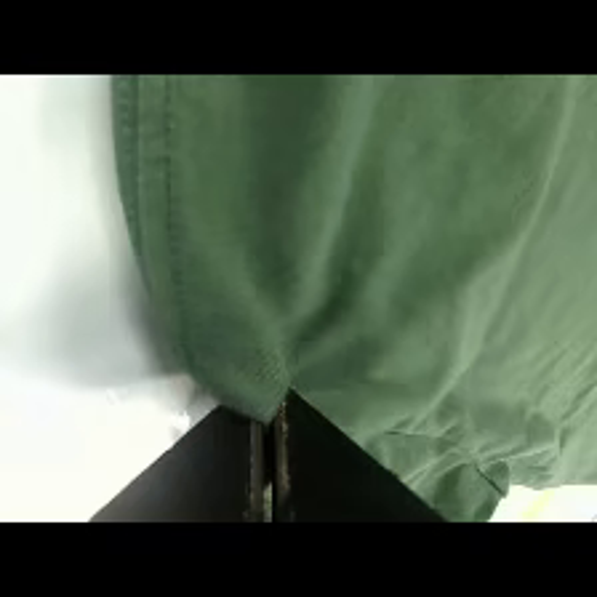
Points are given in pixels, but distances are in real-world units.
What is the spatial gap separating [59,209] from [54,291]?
0.059ft

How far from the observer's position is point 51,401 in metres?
0.14

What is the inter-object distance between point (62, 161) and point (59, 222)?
1.2 cm

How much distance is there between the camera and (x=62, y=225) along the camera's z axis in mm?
120

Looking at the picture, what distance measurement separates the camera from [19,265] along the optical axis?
0.12m

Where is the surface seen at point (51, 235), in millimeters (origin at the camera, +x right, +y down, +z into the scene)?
(-43, -14, 121)

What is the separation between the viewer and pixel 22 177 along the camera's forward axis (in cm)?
11.2

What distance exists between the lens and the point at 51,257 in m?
0.12

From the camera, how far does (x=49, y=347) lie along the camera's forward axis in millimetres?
135

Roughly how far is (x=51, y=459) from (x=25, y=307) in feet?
0.15

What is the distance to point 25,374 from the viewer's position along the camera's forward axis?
136mm

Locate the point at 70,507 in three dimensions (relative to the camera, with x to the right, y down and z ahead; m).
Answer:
(-0.054, 0.052, 0.166)

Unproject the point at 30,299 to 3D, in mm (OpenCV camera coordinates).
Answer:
(-49, -2, 126)

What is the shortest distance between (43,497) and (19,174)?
0.280 feet

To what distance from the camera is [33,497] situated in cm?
15.7

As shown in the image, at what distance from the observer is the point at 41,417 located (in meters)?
0.14
